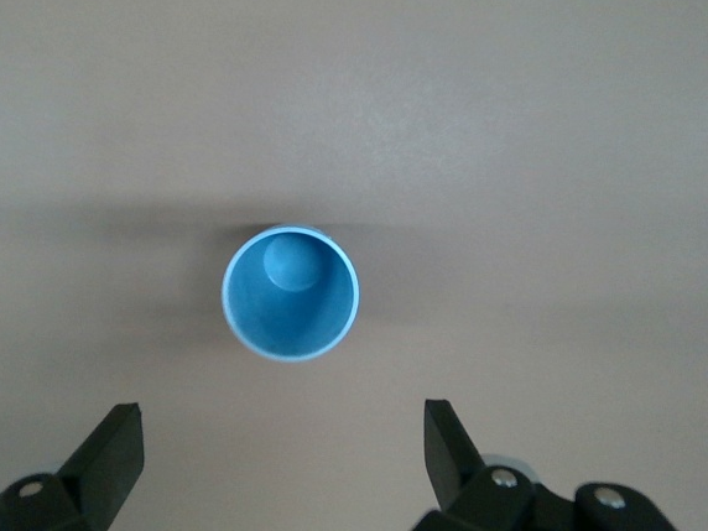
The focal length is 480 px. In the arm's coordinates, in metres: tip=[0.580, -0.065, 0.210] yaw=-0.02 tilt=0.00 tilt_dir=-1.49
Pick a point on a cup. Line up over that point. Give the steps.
Cup: pixel (290, 293)
Where the gripper would land: (298, 280)
Offset right in the image ≈ -0.006 m
Offset up in the image ≈ -0.010 m
Image right, in the arm's axes = (cos(yaw), sin(yaw)) = (cos(-0.02), sin(-0.02)) = (1.000, -0.020)
Image up, in the arm's axes = (-sin(yaw), cos(yaw)) = (0.020, 1.000)
Move = offset right · image right + offset up · image up = -0.006 · (1.000, -0.020) + (-0.010) · (0.020, 1.000) = (-0.006, -0.010) m
New position = tip + move = (0.580, -0.065) + (-0.006, -0.010) = (0.574, -0.075) m
Distance to move = √((-0.006)² + (-0.010)²) = 0.012 m
Already lined up (within 0.02 m)? 0.012 < 0.02, so yes
